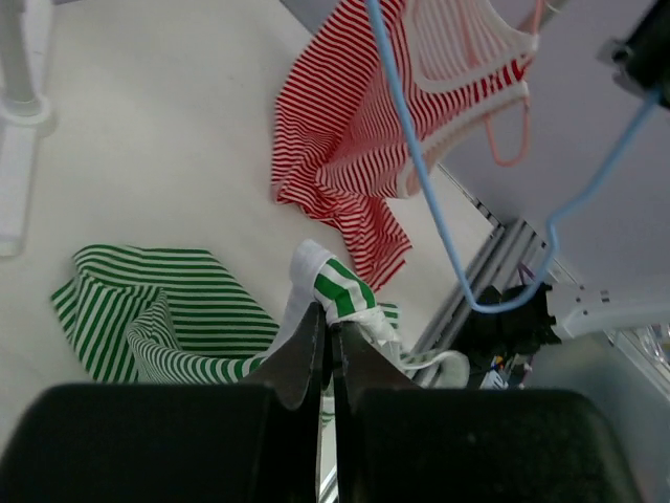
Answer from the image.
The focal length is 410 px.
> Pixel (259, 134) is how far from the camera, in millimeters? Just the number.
631
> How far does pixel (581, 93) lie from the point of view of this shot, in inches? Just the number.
25.1
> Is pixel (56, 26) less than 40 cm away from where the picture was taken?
No.
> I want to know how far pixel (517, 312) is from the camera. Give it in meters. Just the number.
0.574
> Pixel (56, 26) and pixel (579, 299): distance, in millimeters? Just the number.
784
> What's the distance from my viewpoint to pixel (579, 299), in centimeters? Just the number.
51.8
